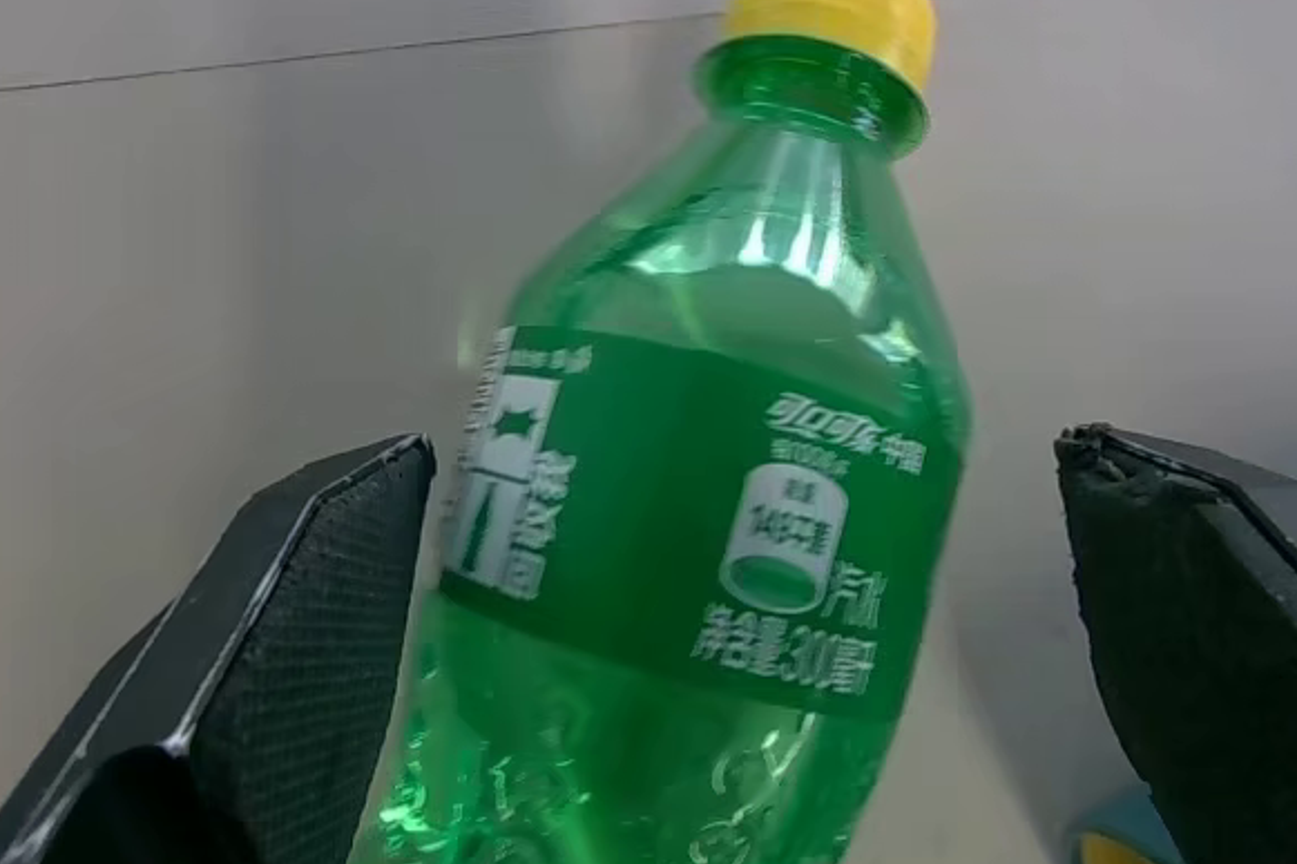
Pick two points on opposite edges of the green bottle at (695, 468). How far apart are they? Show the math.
Real size ≈ 5.4 cm
Endpoints: (471, 406), (944, 537)
Apparent size = √((944 - 471)² + (537 - 406)²) = 491 px
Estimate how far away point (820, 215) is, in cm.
9.5
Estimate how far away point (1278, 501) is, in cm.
7.1
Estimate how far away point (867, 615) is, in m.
0.091
